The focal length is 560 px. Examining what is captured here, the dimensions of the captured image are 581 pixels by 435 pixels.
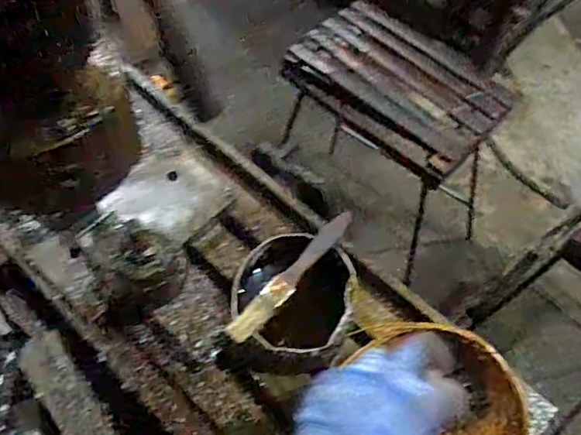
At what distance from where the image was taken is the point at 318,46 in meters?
1.112

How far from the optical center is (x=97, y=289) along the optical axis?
50.3cm

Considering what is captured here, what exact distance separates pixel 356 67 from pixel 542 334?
2.809 feet

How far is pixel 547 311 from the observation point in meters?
1.459

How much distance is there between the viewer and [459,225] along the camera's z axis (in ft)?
5.303

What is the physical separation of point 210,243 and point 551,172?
1508mm

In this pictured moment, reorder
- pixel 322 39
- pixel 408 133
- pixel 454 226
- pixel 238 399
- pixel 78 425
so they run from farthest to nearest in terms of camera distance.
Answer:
pixel 454 226
pixel 322 39
pixel 408 133
pixel 238 399
pixel 78 425

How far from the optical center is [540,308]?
57.84 inches

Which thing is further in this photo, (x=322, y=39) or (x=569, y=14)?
(x=569, y=14)

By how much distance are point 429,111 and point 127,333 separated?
737 mm

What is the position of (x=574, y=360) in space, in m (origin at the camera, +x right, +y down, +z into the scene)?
(0.702, 0.353, 1.394)

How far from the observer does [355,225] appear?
1643mm

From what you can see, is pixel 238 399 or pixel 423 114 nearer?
pixel 238 399

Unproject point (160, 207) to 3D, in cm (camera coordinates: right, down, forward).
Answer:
(-12.8, -1.0, 55.7)

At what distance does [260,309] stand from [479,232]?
128.2 cm

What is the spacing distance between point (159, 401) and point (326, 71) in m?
0.770

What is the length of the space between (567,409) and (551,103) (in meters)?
0.926

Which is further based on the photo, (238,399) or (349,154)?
(349,154)

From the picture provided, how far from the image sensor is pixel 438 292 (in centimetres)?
165.4

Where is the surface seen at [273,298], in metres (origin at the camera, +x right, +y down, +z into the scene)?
(-0.014, 0.066, 0.457)

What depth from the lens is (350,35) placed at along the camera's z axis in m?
1.164

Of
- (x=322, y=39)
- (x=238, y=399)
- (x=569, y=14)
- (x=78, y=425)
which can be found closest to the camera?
(x=78, y=425)

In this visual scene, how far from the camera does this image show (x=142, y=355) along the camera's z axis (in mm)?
494
